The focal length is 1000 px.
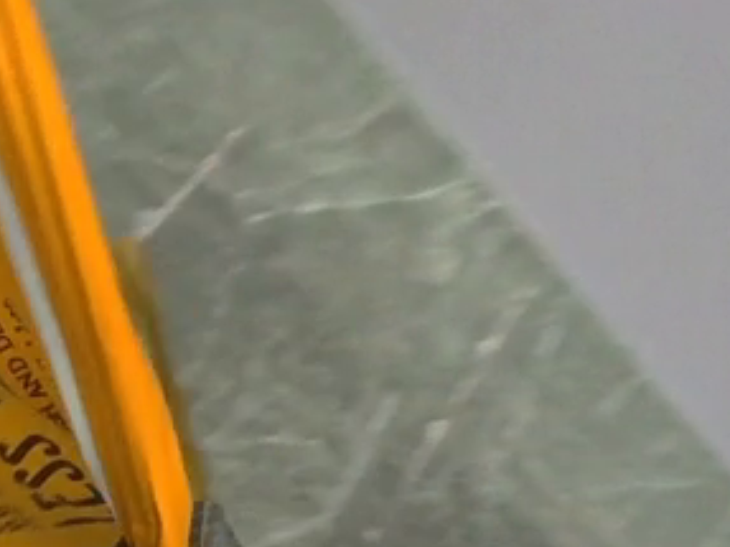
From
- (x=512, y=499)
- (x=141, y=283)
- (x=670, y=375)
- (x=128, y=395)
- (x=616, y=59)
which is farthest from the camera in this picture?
(x=670, y=375)

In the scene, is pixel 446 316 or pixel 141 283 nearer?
pixel 141 283

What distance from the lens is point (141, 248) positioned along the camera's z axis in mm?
547

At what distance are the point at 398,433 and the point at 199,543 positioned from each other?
0.513 m

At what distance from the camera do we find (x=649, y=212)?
0.673m

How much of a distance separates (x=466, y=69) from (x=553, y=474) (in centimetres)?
27.6

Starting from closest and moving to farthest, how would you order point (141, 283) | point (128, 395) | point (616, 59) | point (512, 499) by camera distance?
point (128, 395) → point (141, 283) → point (616, 59) → point (512, 499)

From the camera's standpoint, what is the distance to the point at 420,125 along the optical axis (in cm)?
68.7

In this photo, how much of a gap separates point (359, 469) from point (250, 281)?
13.2 centimetres

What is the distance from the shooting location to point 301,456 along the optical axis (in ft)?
1.902

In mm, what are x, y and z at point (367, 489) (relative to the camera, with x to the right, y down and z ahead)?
(2, 132, 603)

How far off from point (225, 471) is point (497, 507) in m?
0.205

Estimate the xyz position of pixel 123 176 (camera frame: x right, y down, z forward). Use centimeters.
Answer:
(-13.4, -5.3, 55.0)

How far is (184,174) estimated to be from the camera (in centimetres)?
57.4

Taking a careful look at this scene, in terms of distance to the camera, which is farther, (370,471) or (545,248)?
(545,248)

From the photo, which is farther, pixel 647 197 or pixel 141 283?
pixel 647 197

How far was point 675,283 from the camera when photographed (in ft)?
2.314

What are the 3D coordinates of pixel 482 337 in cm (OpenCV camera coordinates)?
(7.7, 4.4, 68.2)

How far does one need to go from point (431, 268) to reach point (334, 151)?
10.0 cm

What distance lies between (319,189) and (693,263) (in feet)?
0.824

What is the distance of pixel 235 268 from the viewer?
580 millimetres

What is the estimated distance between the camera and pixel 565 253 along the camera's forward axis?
73.8cm

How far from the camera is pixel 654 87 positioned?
0.606 meters
